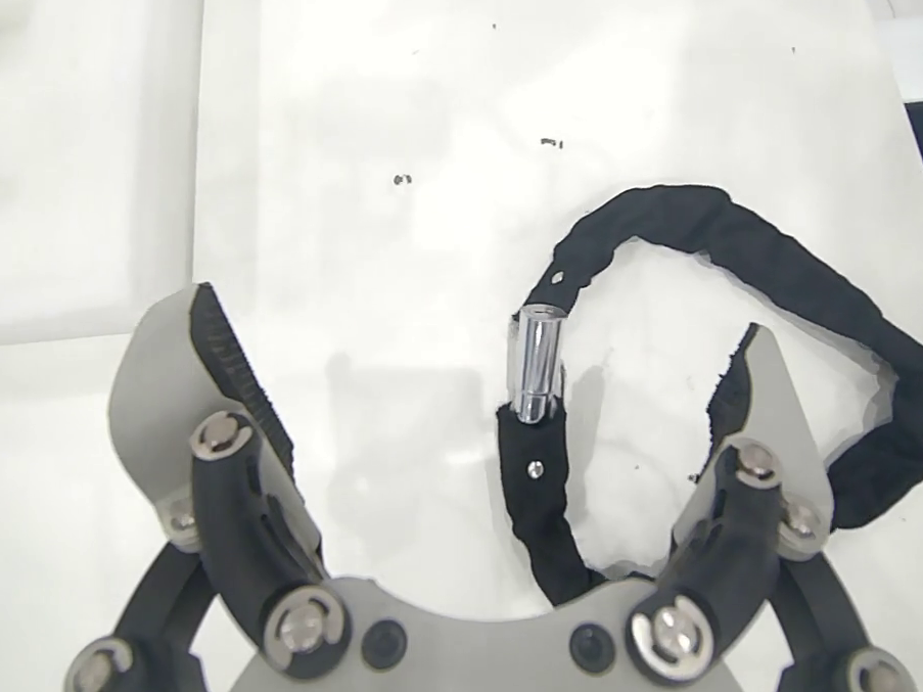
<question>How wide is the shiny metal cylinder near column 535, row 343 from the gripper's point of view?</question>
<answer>Approximately 2.1 centimeters</answer>
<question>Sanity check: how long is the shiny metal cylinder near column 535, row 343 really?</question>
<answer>Approximately 5.0 centimeters</answer>
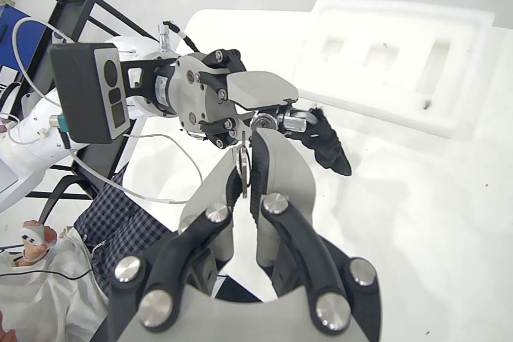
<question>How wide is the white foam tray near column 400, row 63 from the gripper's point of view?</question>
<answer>Approximately 29.9 centimeters</answer>
